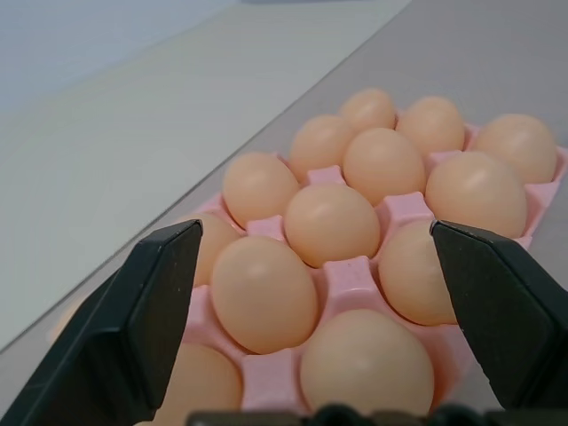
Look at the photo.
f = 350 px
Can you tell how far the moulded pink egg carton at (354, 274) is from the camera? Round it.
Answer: Around 13 centimeters.
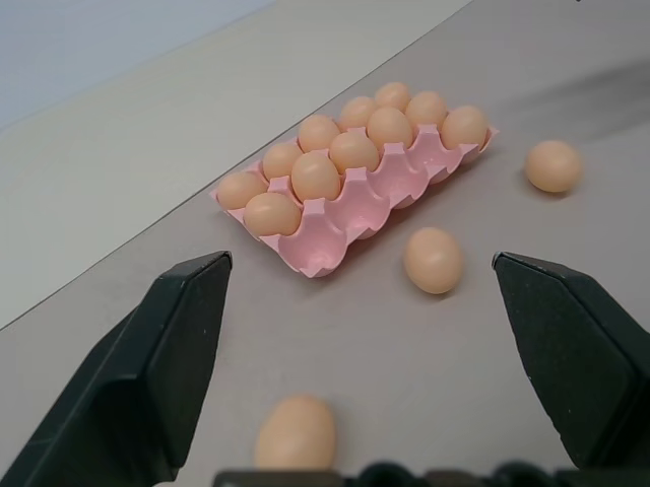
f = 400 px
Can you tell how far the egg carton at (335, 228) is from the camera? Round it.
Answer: Around 29 centimeters.
